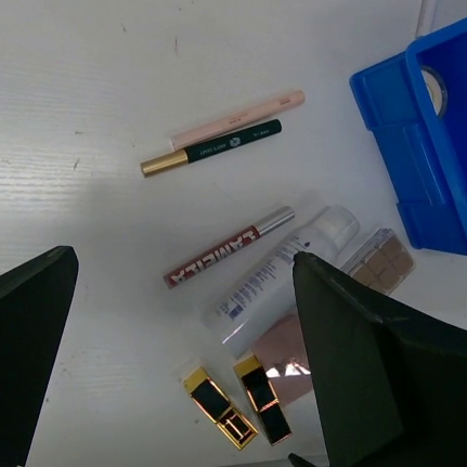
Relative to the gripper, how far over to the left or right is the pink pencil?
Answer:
From here, 0.033 meters to the right.
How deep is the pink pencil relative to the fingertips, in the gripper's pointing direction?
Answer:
Looks like 0.214 meters.
